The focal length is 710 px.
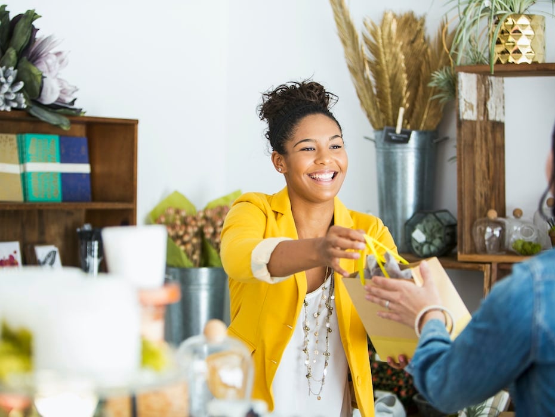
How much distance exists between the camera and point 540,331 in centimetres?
105

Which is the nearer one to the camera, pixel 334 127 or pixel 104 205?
pixel 334 127

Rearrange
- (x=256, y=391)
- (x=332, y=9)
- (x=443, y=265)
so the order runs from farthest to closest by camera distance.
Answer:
(x=332, y=9) → (x=443, y=265) → (x=256, y=391)

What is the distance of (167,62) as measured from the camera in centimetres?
394

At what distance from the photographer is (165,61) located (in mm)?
3924

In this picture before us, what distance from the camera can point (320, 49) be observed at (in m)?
3.87

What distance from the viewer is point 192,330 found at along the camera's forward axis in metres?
3.63

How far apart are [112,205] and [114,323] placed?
2.40 m

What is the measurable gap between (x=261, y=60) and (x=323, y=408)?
2557 millimetres

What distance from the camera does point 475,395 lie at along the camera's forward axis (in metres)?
1.17

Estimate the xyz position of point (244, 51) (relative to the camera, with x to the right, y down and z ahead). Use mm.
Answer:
(-193, -933, 4227)

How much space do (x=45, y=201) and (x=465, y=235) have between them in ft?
5.96

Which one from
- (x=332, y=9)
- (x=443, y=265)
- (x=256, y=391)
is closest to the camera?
(x=256, y=391)

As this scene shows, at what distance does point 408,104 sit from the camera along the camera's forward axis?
3.33 metres

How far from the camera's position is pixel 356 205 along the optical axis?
3.73 meters

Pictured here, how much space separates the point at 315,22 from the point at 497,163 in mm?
1385

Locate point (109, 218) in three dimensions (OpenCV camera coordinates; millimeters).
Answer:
(-805, 50, 3412)

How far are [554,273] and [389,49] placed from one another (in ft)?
7.88

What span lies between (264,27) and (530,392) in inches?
131

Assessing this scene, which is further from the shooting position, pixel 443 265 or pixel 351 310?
pixel 443 265

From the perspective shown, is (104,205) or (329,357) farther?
(104,205)

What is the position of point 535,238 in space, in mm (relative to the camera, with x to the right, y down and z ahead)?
(1047, 123, 2895)

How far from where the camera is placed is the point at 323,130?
2.14m
